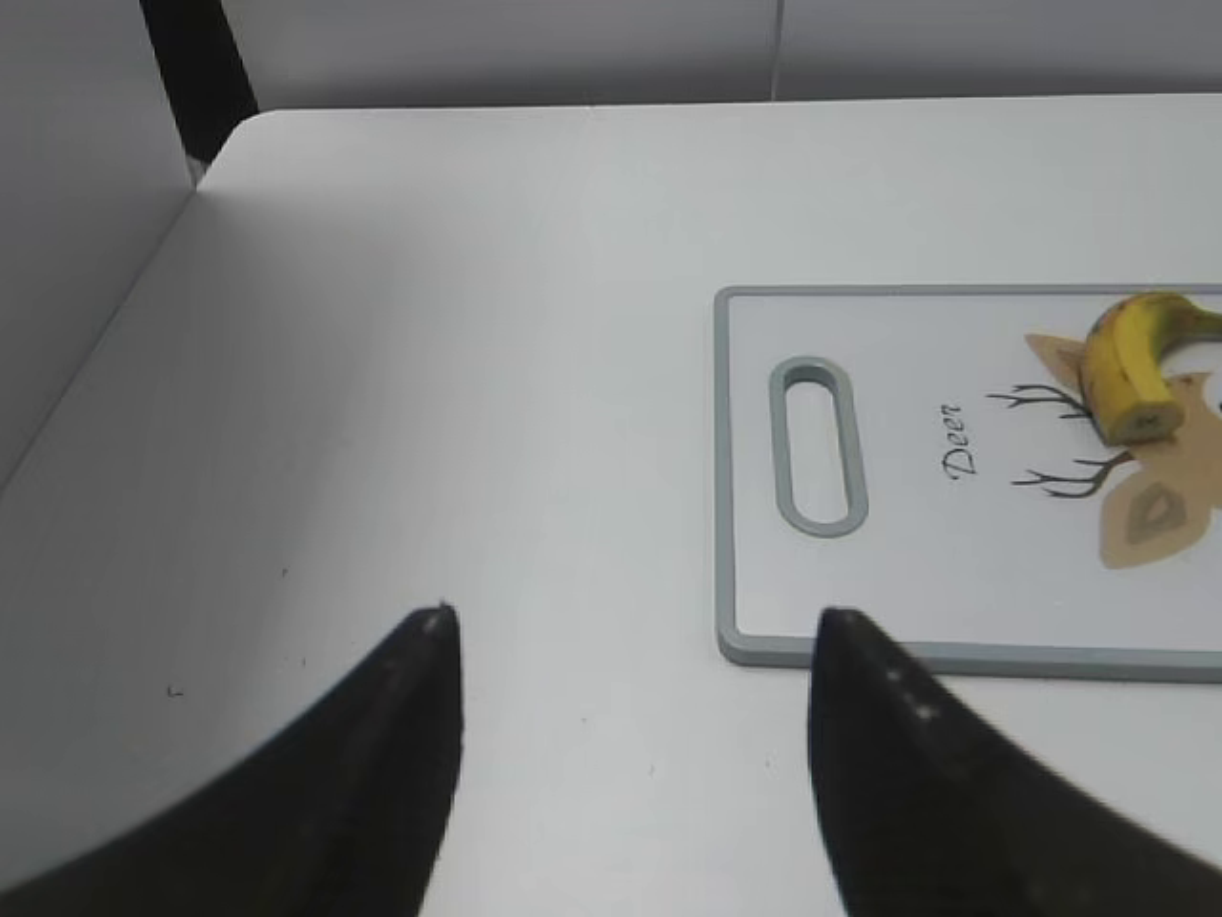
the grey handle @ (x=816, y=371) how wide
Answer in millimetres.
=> Roughly 42mm
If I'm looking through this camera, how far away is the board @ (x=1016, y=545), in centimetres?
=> Roughly 40cm
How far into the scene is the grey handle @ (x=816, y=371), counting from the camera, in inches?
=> Roughly 19in
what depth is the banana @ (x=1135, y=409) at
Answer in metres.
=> Roughly 0.42m
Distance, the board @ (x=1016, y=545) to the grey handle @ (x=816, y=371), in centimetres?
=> Roughly 13cm
